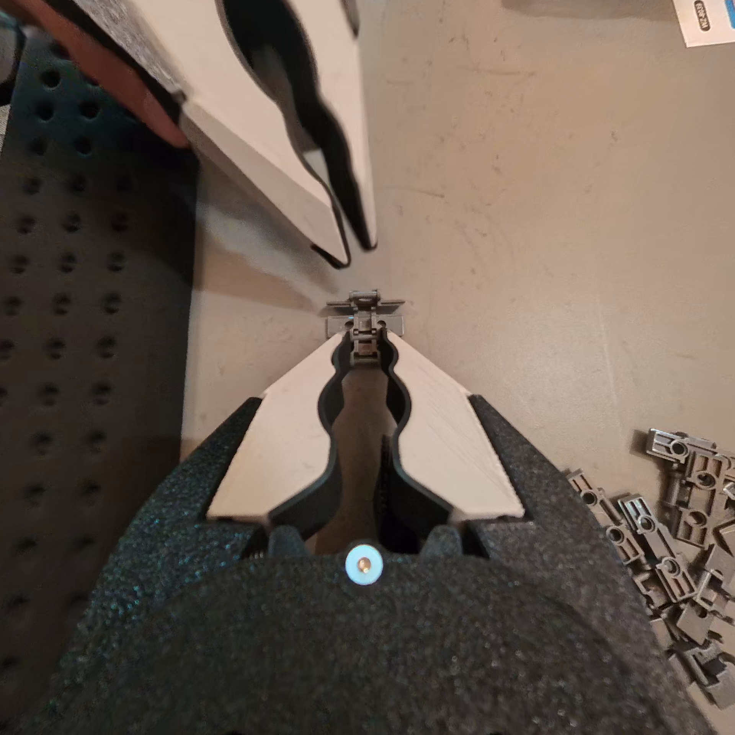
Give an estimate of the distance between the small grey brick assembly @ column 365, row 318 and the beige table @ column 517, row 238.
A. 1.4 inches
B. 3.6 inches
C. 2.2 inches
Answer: B
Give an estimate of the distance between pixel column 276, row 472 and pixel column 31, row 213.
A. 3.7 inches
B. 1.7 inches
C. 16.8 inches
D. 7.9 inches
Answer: D
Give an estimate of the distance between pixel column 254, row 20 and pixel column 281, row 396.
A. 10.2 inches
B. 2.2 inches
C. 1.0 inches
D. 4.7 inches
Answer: D
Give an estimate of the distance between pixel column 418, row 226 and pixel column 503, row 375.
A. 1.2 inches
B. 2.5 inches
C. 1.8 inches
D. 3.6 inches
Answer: D
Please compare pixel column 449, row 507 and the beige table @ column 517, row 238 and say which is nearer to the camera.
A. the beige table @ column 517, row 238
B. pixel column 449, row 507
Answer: B
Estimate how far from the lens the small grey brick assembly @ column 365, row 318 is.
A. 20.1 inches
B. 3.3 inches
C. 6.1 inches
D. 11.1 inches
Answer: C
